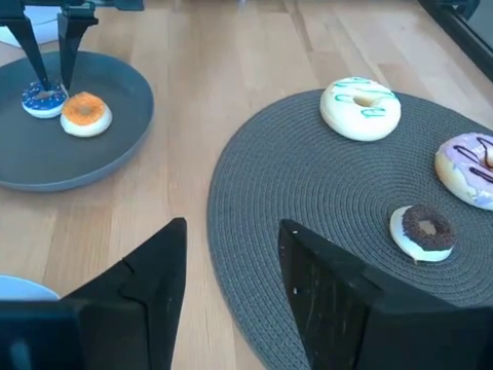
Which of the gripper's sides, left or right, faces the pink donut at <489, 167> from the wrist camera's view?
[1] right
[2] left
1
Starting your eye at the white donut at <358, 107> in the image and moving it to the pink donut at <489, 167>, does your gaze move left or right?
[1] right
[2] left
1
If you stood in front of the camera looking at it, would the white donut at <358, 107> be on your left?
[1] no
[2] yes
2
If the photo is trimmed a little at a time from the top, which of the white donut at <358, 107> or the pink donut at <489, 167> gets cut off first?
[1] the pink donut
[2] the white donut
2
If the image is covered over from the bottom upward, is the pink donut at <489, 167> hidden before the brown mini donut at <422, 228>?
[1] yes
[2] no
2
